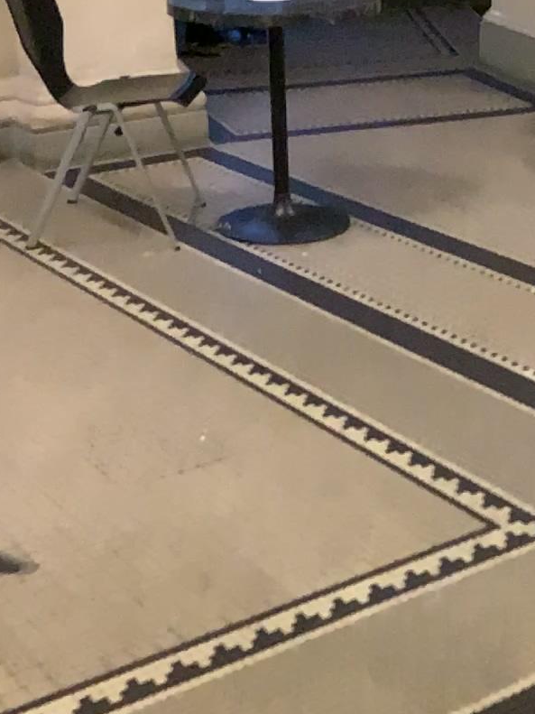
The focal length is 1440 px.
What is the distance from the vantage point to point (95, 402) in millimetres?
3378

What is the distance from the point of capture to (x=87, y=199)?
4897 millimetres

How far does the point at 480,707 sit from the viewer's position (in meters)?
2.22

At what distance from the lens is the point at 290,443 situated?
10.3 feet

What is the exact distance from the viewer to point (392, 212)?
4688 mm

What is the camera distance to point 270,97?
178 inches

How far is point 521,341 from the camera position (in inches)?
141

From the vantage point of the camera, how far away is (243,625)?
97.5 inches

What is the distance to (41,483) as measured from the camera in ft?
9.84
